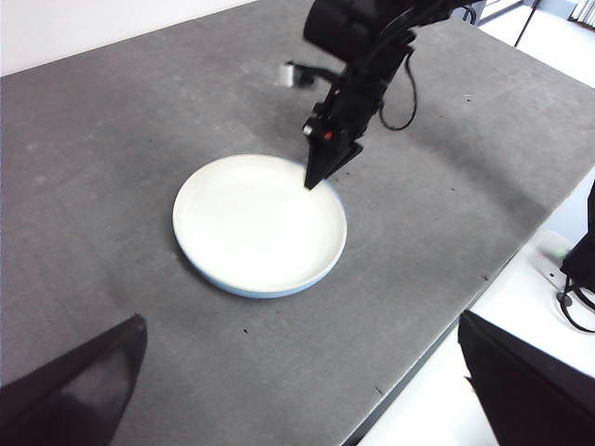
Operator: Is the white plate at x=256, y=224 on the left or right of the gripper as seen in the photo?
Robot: Left
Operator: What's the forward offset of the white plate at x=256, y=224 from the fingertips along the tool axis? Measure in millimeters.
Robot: 405 millimeters
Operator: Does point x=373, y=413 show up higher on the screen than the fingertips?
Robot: No
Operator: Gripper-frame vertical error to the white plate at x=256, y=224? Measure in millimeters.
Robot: Down 121 millimeters
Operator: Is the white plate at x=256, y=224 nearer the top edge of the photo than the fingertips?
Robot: Yes
